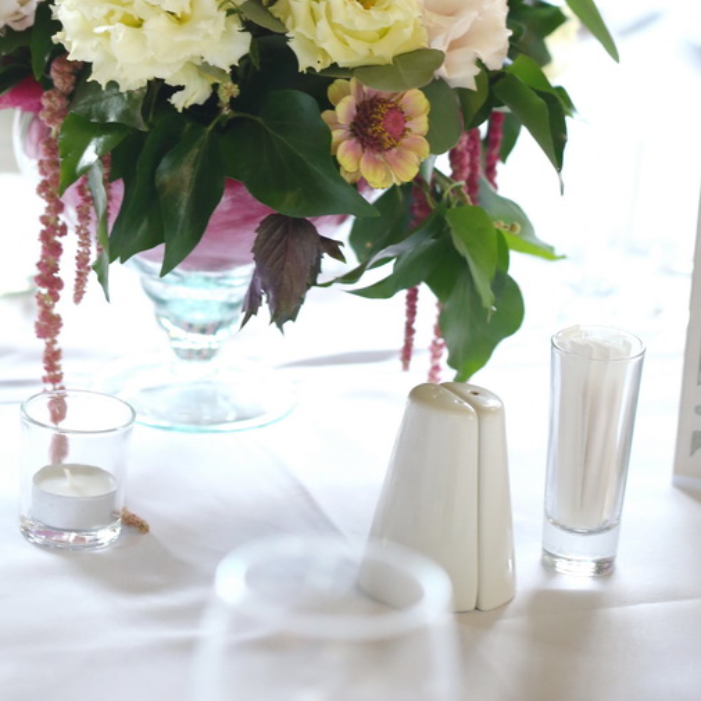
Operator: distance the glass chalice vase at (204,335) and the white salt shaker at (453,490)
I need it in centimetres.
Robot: 19.1 centimetres.
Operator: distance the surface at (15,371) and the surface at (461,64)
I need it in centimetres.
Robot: 28.3 centimetres.
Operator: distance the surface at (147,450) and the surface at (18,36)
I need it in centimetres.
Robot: 19.8 centimetres.
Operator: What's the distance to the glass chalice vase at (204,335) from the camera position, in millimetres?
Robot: 1183 millimetres.
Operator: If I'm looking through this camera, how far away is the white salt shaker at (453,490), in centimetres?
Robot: 102.7 centimetres.
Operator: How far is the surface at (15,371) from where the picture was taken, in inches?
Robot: 47.7 inches.
